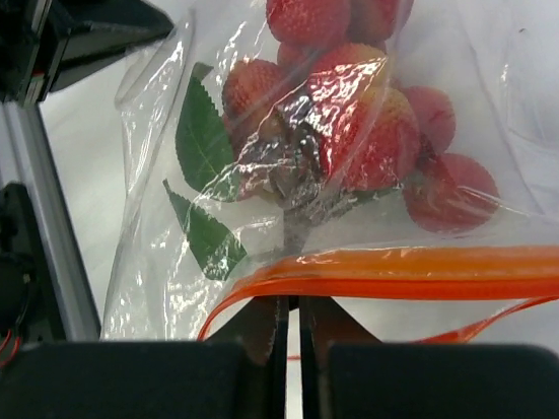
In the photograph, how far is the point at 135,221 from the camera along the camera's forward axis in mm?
302

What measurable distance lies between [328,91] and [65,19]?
118 mm

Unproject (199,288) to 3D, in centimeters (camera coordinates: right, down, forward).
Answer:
(-5.1, 5.1, 25.8)

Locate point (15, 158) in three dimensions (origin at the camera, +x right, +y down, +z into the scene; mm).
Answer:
(-252, -48, 390)

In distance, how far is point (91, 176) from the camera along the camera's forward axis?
341mm

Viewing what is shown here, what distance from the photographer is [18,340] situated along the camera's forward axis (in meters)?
0.328

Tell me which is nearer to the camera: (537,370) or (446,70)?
(537,370)

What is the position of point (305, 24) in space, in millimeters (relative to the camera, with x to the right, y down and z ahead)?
(11, -77, 166)

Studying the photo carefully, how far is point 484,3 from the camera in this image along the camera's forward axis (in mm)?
221

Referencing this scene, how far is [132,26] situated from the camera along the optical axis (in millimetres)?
214

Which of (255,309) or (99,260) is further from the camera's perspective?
(99,260)

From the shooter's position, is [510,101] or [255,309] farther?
[510,101]

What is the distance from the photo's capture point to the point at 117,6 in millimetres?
215

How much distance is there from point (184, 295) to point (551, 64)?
0.253 meters

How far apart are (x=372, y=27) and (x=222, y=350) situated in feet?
0.533

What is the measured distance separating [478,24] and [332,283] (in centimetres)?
19.6

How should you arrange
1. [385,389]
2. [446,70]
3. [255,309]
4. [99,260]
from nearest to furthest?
[385,389]
[255,309]
[446,70]
[99,260]

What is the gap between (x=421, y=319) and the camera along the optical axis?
0.685 feet

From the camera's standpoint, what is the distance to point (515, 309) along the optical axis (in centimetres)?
18.9

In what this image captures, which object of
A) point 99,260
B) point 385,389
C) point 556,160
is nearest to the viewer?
point 385,389

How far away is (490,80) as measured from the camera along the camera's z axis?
0.212m

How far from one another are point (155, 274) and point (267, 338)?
0.222m

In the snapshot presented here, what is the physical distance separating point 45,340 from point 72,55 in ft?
0.762
